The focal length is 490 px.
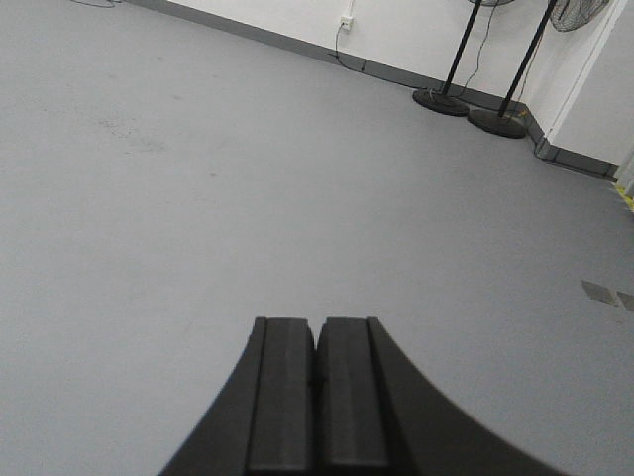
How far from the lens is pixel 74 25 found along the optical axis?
3.100m

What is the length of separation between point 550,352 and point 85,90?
7.302 feet

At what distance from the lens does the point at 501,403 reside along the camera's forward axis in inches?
51.23

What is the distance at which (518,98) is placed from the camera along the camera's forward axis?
3.600 meters

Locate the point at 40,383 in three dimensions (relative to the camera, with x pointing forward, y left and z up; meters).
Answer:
(1.068, 0.586, -0.347)

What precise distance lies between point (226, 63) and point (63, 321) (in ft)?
7.531

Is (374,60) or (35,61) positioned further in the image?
(374,60)

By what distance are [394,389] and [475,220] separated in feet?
7.008

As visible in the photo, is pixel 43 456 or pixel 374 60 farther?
pixel 374 60

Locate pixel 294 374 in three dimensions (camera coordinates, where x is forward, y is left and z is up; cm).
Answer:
(12.2, 0.5, -3.8)

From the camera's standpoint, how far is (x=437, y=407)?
0.336 ft

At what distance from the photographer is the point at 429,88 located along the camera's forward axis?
3649mm

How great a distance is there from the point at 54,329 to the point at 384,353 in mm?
1261

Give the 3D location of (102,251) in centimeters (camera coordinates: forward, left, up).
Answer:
(144.9, 61.6, -8.6)

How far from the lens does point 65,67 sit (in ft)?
8.231

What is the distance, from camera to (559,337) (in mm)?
1584

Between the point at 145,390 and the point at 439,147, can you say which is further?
the point at 439,147

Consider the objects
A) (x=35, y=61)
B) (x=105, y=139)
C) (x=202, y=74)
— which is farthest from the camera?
(x=202, y=74)

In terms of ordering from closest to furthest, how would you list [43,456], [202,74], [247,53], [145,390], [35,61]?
[43,456] → [145,390] → [35,61] → [202,74] → [247,53]

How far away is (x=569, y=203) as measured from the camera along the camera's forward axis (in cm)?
251.1

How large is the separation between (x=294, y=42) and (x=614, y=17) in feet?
6.794

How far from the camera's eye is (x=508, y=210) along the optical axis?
2.291 m

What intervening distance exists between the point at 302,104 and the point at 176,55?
0.884 m
